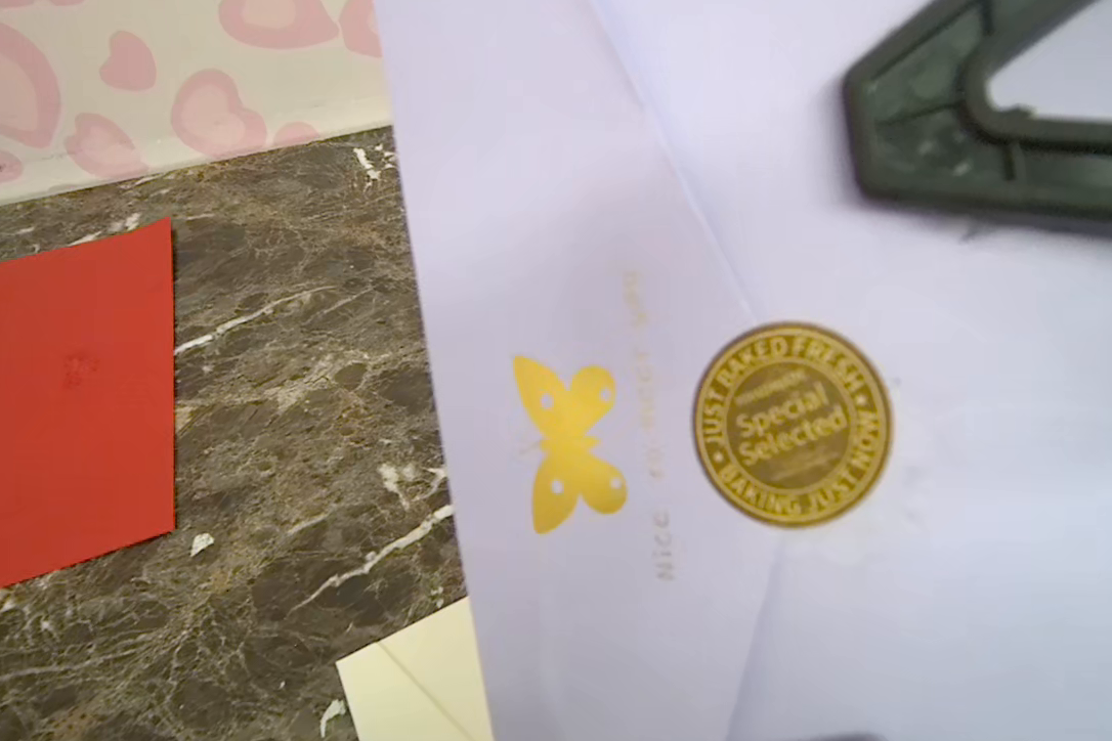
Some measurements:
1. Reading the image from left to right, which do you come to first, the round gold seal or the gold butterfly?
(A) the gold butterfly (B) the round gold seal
(A) the gold butterfly
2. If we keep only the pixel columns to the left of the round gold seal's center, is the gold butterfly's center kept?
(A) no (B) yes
(B) yes
